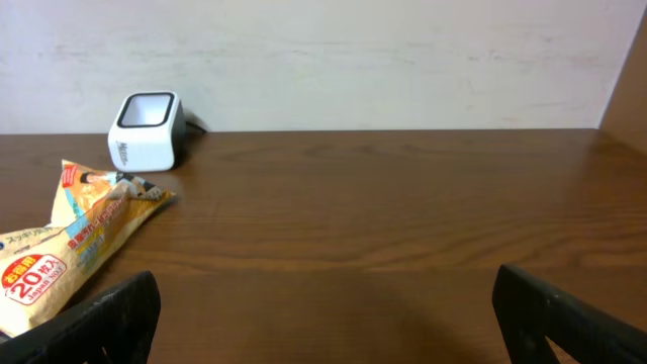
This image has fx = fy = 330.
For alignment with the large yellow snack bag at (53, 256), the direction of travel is left.
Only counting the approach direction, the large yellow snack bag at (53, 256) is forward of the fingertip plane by 142 mm.
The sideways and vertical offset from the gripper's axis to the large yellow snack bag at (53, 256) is 219 mm left and 95 mm down.
